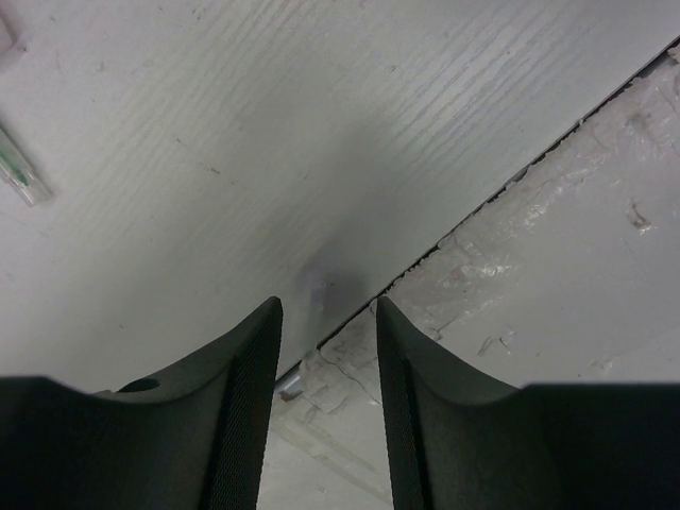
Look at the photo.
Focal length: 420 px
The camera's distance to the spot at <523, 349> is greater than its distance to the spot at <271, 57> by 4 cm.
The difference in camera distance, the spot at <37, 352> minus the spot at <646, 169>, is 3 cm.
From the viewpoint of this photo, the spot at <485, 355> is 17 cm away.
From the lens, the spot at <360, 480> is about 20 cm away.
The 3D distance between the spot at <360, 480> and the spot at <646, 169> comes to 18 cm.
The distance between the lens and the spot at <259, 33> is 13 cm.
